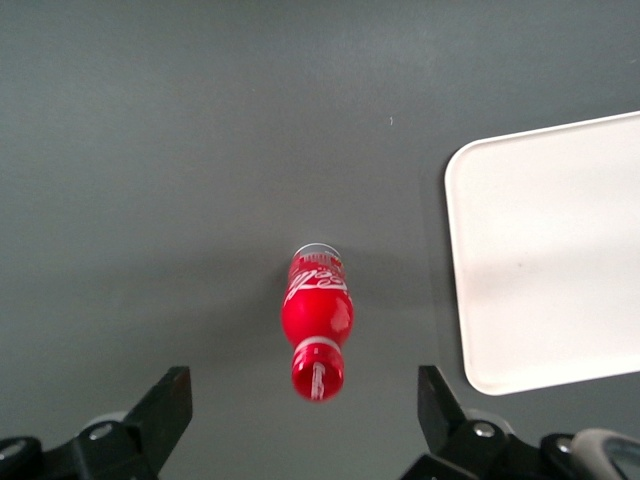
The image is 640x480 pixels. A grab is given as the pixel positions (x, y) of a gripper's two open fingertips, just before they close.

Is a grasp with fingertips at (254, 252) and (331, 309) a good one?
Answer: No

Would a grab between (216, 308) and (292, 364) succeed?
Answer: No

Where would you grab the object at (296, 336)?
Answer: [[260, 327], [380, 369]]

